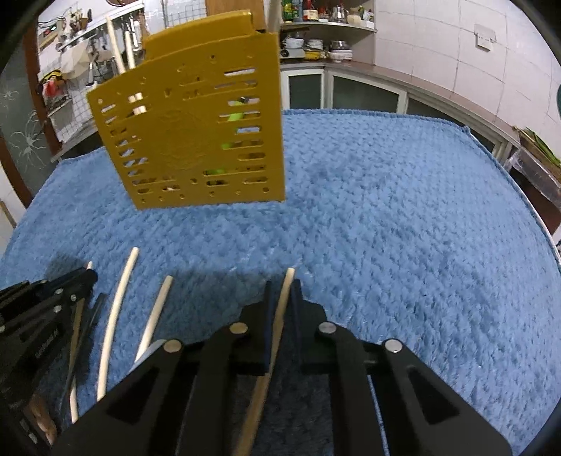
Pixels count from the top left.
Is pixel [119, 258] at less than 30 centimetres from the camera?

yes

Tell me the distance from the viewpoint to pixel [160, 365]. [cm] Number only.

5.2

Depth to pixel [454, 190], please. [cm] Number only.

18.6

